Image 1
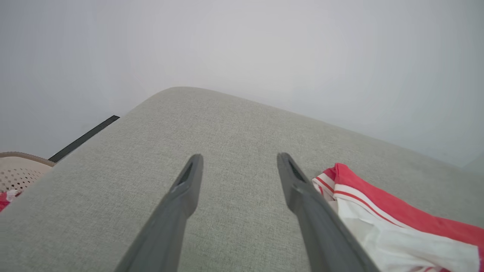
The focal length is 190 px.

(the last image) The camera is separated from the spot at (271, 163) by 28.0 cm.
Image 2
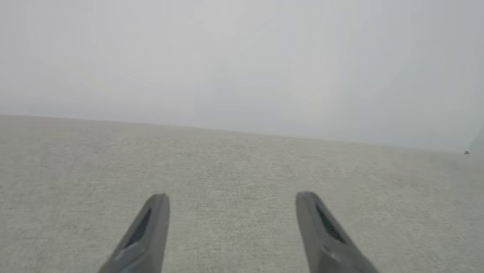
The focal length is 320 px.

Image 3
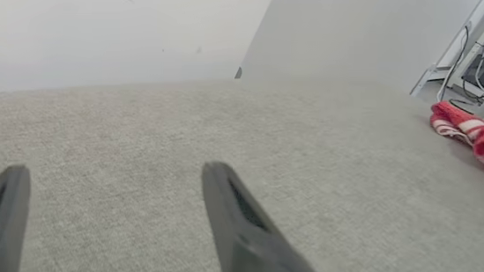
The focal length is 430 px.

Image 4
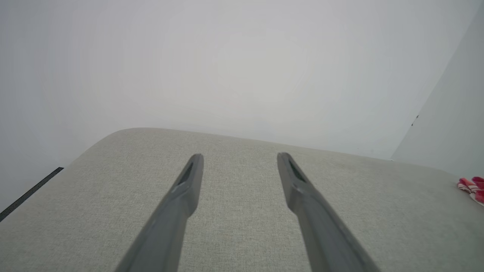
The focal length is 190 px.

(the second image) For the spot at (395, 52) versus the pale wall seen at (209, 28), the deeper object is the spot at (395, 52).
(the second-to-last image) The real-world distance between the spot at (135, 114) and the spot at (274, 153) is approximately 9.4 cm.
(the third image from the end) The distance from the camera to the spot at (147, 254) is 7.7 cm.
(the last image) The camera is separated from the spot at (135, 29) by 51.6 cm.
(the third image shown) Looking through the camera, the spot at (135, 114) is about 27.3 cm away.
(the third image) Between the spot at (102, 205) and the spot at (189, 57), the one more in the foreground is the spot at (102, 205).
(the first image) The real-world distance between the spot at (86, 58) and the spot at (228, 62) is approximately 46.8 cm.
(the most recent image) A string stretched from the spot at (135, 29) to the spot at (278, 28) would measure 41.3 cm.
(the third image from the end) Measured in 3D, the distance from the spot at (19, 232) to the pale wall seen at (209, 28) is 37.1 cm.
